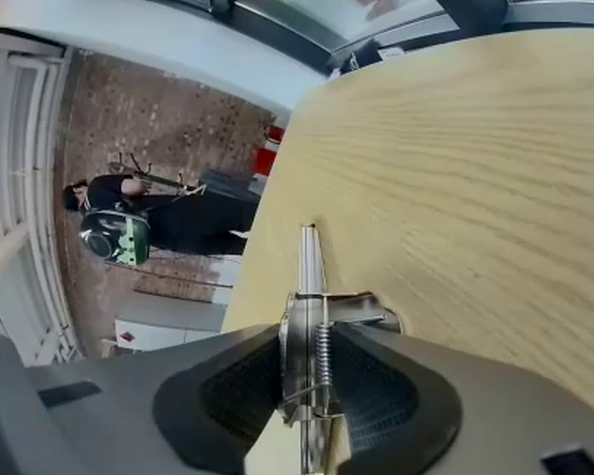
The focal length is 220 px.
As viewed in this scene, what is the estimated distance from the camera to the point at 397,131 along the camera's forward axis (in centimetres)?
12.5

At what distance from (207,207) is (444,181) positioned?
5.267 ft

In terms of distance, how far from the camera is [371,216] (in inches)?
5.39

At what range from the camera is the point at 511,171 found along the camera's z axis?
6.4 centimetres

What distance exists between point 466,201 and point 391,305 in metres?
0.060

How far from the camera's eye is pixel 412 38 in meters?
0.498

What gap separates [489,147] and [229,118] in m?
2.562

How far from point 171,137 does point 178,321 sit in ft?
7.598

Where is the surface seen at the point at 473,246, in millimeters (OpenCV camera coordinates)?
(74, 5, 77)

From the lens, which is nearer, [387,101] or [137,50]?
[387,101]

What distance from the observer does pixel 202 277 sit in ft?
9.982

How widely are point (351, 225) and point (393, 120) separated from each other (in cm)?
8.0

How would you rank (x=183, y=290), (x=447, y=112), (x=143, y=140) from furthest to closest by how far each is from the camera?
(x=183, y=290), (x=143, y=140), (x=447, y=112)

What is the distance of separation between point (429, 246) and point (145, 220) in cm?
147.3

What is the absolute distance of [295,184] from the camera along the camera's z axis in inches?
10.36

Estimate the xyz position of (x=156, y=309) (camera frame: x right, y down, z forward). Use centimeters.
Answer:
(-192.3, 101.8, 274.5)

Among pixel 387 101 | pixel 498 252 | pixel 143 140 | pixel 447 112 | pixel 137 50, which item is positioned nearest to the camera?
pixel 498 252

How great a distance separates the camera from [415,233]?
0.105 meters

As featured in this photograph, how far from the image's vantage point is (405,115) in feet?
0.396

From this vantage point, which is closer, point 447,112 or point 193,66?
point 447,112

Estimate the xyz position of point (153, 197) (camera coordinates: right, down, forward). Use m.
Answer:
(-0.940, -0.246, 1.301)

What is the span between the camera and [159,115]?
1923 mm

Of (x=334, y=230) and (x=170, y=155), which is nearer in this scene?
(x=334, y=230)
